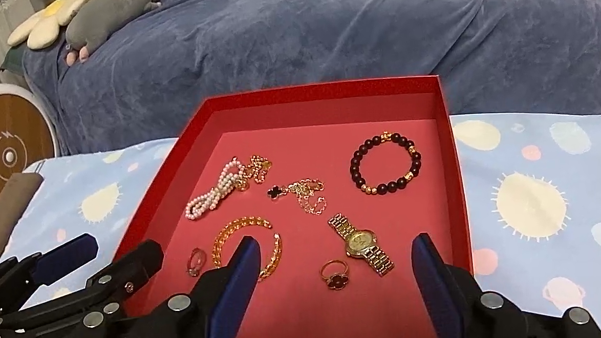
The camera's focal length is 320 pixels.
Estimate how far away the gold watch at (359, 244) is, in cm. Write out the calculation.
Real size ~ 2.4 cm
Edges: (346, 253), (375, 234)
Size in pixels = sqrt((375 - 346)**2 + (253 - 234)**2) = 35 px
Depth = focal length * real size / size in pixels = 320 * 2.4 / 35 = 21.9 cm
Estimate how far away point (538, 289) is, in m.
0.17
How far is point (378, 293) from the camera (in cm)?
19.0
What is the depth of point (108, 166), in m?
0.34
